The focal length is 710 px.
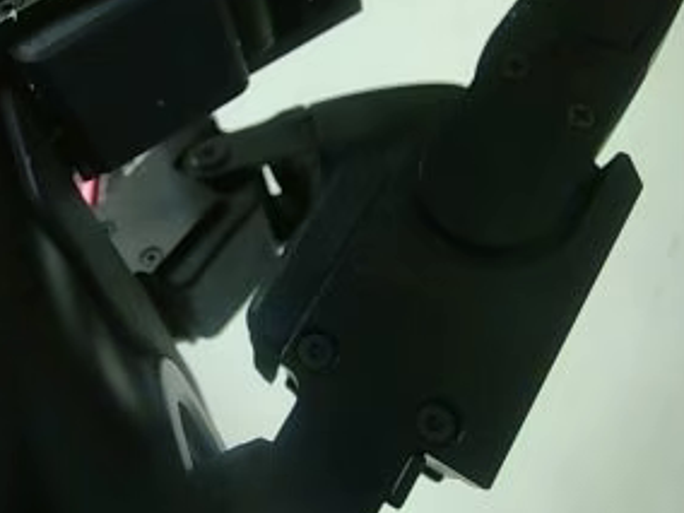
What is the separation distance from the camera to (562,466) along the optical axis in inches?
6.59

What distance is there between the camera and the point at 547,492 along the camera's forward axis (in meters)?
0.172

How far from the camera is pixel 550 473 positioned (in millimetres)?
171

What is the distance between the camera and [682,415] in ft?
0.459

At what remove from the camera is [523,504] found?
0.586ft

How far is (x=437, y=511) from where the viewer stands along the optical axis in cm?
21.3
